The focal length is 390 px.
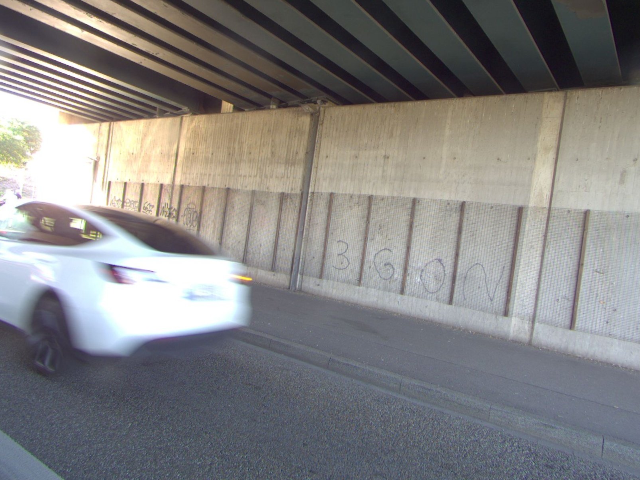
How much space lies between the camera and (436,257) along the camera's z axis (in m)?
7.96

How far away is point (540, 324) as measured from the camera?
676cm

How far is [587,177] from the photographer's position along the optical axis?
6.54 metres

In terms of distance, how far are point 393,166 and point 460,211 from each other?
1827mm

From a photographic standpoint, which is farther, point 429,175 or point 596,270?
point 429,175

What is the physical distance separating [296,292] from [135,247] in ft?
20.6

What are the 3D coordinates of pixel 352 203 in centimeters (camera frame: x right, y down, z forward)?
(77, -81, 920)

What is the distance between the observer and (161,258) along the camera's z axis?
361 centimetres

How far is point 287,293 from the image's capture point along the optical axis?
9528mm

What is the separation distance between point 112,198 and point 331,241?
9.82 m

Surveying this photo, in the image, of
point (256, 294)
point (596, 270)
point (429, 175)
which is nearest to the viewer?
point (256, 294)

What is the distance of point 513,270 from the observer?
7.04m

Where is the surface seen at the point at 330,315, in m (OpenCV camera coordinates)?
(0.22, 1.38, 7.54)

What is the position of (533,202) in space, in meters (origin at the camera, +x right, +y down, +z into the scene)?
(3.94, -0.66, 7.03)

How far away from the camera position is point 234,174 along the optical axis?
11.5 meters

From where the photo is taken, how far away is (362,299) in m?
8.85

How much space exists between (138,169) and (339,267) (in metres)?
9.00

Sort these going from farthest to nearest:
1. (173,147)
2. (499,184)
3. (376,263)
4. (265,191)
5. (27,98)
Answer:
(27,98) → (173,147) → (265,191) → (376,263) → (499,184)

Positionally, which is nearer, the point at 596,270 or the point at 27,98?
the point at 596,270

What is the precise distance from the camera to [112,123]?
15629 mm

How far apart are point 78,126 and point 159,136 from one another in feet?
18.7

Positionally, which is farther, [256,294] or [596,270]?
[596,270]

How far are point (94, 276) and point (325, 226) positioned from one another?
638 cm
